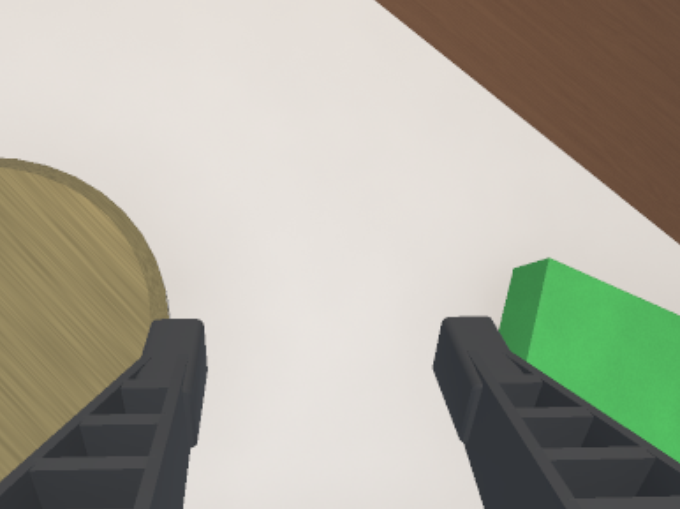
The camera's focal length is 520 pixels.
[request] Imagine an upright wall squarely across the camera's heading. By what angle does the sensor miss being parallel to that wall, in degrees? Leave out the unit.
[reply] 69
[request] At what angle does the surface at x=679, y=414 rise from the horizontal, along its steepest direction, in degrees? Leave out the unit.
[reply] 0
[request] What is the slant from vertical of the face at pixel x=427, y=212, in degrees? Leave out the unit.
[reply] 90
